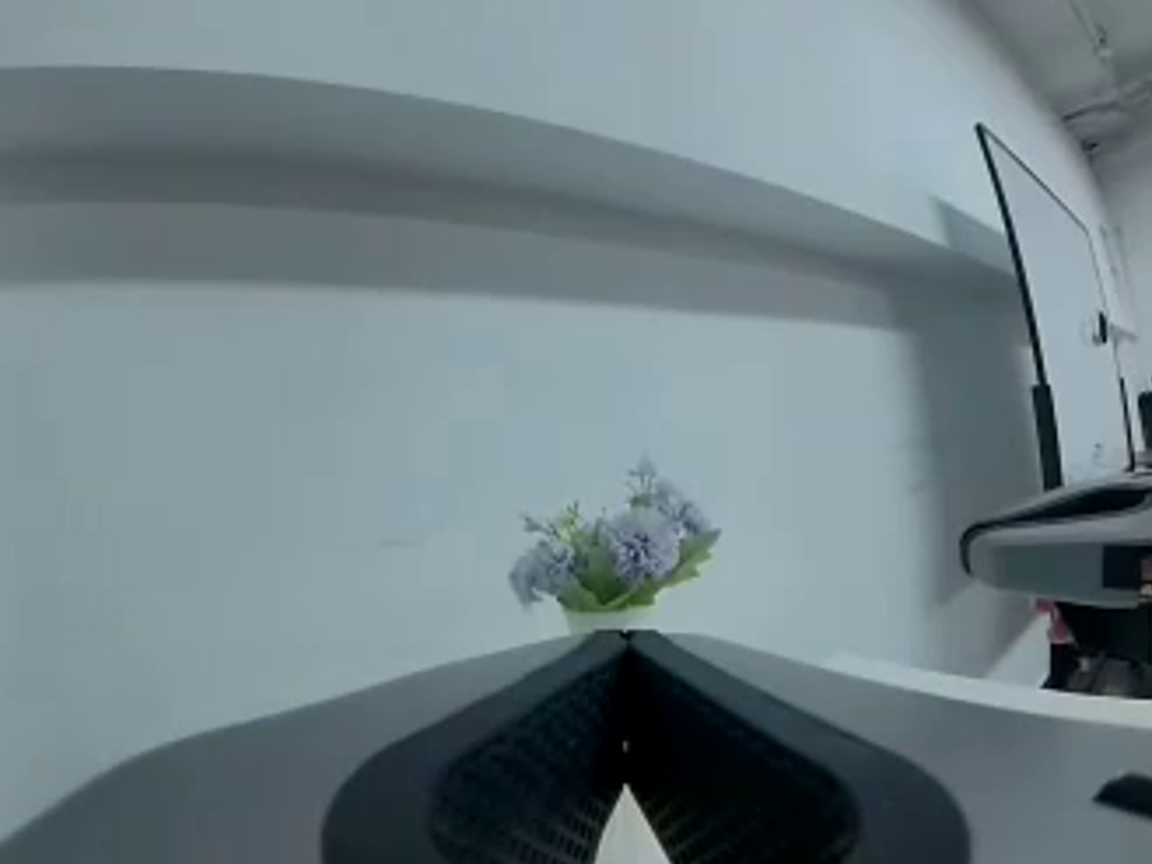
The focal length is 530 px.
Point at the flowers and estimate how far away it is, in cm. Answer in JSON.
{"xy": [618, 550], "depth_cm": 38.4}
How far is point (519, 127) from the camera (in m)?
0.560
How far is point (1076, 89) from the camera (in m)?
2.902
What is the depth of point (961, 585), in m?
1.211
